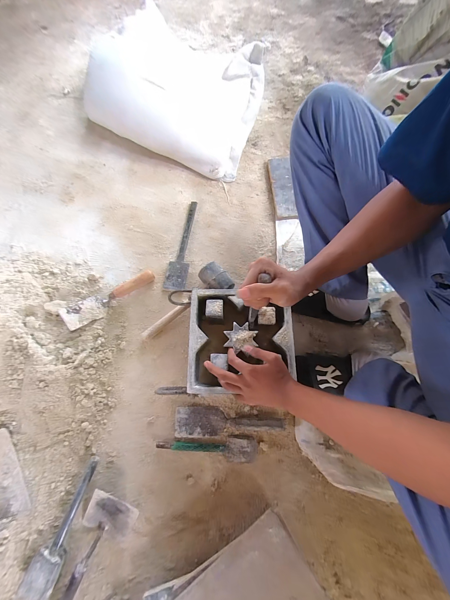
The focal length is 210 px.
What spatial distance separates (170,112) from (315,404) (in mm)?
1038

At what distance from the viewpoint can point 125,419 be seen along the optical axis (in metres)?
0.561

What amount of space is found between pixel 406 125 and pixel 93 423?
2.734ft

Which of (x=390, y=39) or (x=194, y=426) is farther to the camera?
(x=390, y=39)

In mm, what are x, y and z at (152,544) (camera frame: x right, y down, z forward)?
(-167, 559, 490)

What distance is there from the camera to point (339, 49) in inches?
40.65

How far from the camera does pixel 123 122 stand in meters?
0.832

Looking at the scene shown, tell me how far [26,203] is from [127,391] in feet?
2.621

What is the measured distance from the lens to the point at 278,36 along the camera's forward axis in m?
1.085

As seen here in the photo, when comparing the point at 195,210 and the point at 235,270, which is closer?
the point at 235,270

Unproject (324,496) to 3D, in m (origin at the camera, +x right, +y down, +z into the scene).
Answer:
(0.228, 0.452, 0.493)

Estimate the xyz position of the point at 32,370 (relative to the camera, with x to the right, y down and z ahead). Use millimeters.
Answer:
(-473, 173, 527)

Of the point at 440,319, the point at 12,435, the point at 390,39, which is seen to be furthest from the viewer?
the point at 390,39

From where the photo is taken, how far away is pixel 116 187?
0.772m

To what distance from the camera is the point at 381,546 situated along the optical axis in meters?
0.459

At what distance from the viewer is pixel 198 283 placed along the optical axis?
651mm

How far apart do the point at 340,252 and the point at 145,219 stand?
0.629 m

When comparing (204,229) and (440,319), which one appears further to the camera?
(204,229)

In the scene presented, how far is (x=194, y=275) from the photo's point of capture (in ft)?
2.171

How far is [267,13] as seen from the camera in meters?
1.251

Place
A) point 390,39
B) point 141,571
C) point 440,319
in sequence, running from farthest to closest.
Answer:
point 390,39
point 141,571
point 440,319

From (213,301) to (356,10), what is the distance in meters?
1.860

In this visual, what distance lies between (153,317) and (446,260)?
0.647 metres
